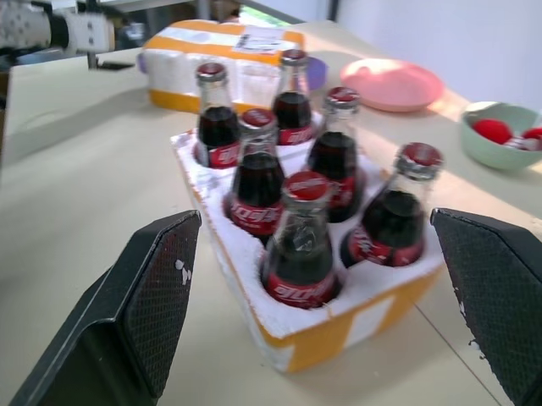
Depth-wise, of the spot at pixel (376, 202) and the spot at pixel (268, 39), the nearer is the spot at pixel (376, 202).
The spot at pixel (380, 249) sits 25.3 cm from the camera.
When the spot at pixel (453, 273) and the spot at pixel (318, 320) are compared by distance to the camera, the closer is the spot at pixel (453, 273).
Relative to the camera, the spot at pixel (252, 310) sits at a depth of 23.1 cm.
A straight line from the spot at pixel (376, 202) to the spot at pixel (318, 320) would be 9.7 cm long.
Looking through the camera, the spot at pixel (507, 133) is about 48.8 cm away.
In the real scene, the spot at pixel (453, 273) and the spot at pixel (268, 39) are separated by 55.4 cm, point to point.
